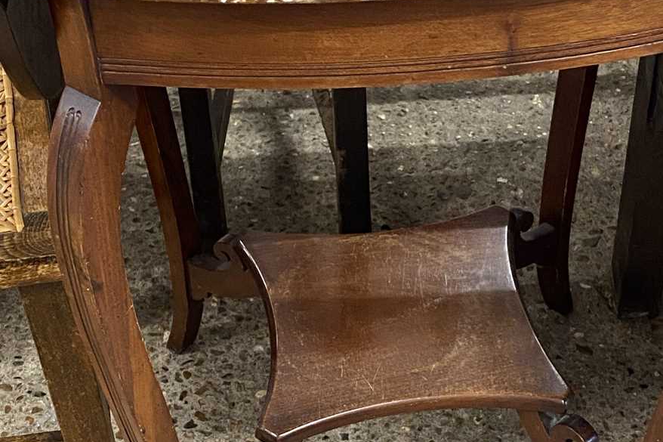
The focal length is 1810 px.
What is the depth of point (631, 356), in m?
1.872
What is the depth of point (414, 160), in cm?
215.3
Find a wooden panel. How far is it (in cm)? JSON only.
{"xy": [411, 32], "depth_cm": 119.6}
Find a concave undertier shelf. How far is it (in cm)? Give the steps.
Pixel: (394, 323)
Endpoints: (269, 323), (530, 326)
Size in the image = √((530 - 269)² + (326 - 323)²) = 261 px
Actual size ≈ 23.5 cm
Distance from the camera = focal length · actual size / size in the image = 1810 · 23.5 / 261 = 163.0 cm
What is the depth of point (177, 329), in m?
1.854
